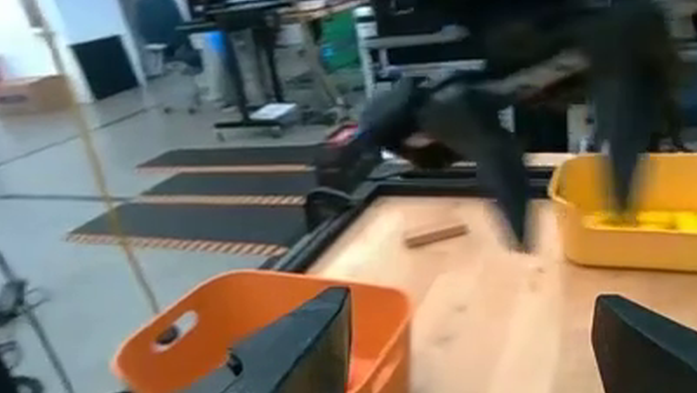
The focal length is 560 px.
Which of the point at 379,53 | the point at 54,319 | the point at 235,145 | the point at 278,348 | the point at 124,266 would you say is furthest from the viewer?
the point at 235,145

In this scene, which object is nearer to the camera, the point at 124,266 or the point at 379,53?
the point at 379,53

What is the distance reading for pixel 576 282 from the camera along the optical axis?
1.787 feet

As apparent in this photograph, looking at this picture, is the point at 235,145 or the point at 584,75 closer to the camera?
the point at 584,75

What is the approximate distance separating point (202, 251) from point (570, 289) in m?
2.49

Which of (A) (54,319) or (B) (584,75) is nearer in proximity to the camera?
(B) (584,75)

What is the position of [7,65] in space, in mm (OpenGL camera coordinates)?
(-3243, 1250, -6021)

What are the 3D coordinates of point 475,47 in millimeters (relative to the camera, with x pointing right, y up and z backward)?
(58, 68, -256)

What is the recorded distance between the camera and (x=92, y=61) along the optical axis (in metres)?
6.09

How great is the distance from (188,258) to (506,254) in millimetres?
2391

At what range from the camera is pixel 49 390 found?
203.3 centimetres

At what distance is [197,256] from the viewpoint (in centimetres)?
281.4

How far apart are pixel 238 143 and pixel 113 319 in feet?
7.53

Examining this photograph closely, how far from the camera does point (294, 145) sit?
4.23 metres

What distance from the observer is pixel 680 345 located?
76mm

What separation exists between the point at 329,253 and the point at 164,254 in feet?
7.71

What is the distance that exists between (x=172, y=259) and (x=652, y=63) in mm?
2799

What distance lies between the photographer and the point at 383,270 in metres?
0.65

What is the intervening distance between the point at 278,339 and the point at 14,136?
637.0 centimetres

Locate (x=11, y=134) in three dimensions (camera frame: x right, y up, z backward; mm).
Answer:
(-3087, 557, -5747)

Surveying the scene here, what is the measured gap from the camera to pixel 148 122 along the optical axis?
562.3 cm

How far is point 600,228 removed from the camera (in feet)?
1.74

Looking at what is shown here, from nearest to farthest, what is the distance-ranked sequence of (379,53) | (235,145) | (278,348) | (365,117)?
(278,348)
(365,117)
(379,53)
(235,145)
